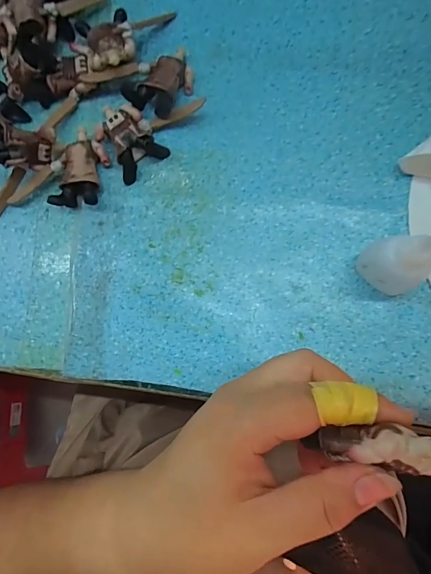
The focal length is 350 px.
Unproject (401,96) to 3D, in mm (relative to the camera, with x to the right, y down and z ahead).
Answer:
(132, -135, 246)

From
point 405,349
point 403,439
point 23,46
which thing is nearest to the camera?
point 403,439

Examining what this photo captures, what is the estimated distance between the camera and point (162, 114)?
254 millimetres

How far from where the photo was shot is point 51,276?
0.847 ft

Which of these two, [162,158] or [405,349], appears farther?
[162,158]

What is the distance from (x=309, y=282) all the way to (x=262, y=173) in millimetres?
86

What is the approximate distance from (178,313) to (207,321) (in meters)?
0.02

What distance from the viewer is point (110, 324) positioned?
248 mm

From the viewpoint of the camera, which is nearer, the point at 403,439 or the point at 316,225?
the point at 403,439

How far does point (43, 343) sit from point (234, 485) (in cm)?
17.7

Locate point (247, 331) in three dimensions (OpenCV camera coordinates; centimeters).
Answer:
(2.1, 3.0, 23.4)

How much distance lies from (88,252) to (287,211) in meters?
0.15

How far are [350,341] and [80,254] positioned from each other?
0.650ft

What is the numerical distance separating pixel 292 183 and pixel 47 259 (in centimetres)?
18.8

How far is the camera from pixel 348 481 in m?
0.14

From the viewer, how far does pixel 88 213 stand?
0.856 ft

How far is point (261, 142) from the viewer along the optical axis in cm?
25.4

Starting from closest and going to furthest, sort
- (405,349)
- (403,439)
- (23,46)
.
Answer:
(403,439), (405,349), (23,46)

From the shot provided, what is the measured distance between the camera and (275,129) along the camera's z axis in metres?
0.25

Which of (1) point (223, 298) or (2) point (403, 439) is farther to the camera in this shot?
(1) point (223, 298)

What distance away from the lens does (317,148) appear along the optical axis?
0.25 meters

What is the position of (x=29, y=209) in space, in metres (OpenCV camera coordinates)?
(-0.144, -0.060, 0.269)

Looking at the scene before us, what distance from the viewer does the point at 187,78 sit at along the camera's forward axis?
0.26 meters
